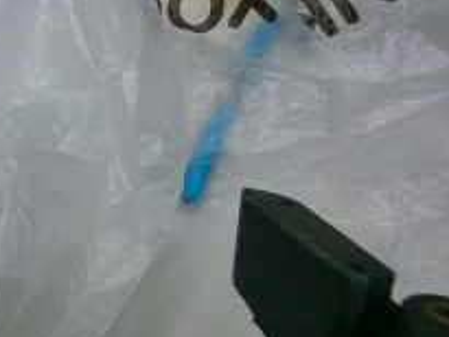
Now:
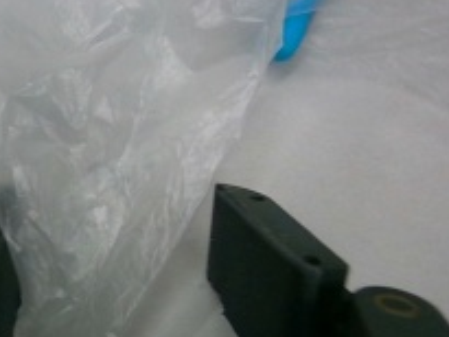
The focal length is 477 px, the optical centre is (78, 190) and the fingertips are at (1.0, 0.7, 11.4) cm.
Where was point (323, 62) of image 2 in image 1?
[224, 201]
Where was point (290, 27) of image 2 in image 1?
[192, 175]
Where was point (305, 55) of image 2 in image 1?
[209, 196]
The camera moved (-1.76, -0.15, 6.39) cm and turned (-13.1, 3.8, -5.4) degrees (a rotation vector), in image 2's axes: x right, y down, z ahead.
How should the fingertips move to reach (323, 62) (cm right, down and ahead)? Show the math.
Match in image 1: (224, 201)
Lens distortion: small
Corrected for the turn = (224, 201) rotated by (13.1, -3.8, 5.4) degrees = (196, 104)
Shift in x = 196 - 323 = -127 px
Pixels from centre = 196 - 78 = 118 px
Depth = (focal length × move right - pixels from centre × move ahead) / shift = (477 × (-1.76) - 118 × 6.39) / (-127) = (-839.52 - 754.02) / (-127) = -1593.54 / (-127) = 12.5 cm
Right of the camera = (x - centre x) × depth / focal length = (323 - 78) × 12.5 / 477 = 6.4 cm
Down from the camera = (y - centre y) × depth / focal length = (62 - 190) × 12.5 / 477 = -3.4 cm
From the fingertips = (right, down, depth) - fingertips = (6.4, -3.4, 12.5) - (1.0, 0.7, 11.4) = (5.4, -4.1, 1.1) cm
Between the fingers? no
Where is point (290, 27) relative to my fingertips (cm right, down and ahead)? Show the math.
Match in image 1: (192, 175)
Lens distortion: small
Corrected for the turn = (192, 175) rotated by (13.1, -3.8, 5.4) degrees = (168, 74)
Shift in x = 168 - 290 = -122 px
Pixels from centre = 168 - 78 = 90 px
Depth = (focal length × move right - pixels from centre × move ahead) / shift = (477 × (-1.76) - 90 × 6.39) / (-122) = (-839.52 - 575.1) / (-122) = -1414.62 / (-122) = 11.6 cm
Right of the camera = (x - centre x) × depth / focal length = (290 - 78) × 11.6 / 477 = 5.2 cm
Down from the camera = (y - centre y) × depth / focal length = (27 - 190) × 11.6 / 477 = -4.0 cm
From the fingertips = (right, down, depth) - fingertips = (5.2, -4.0, 11.6) - (1.0, 0.7, 11.4) = (4.2, -4.7, 0.2) cm
Between the fingers? no
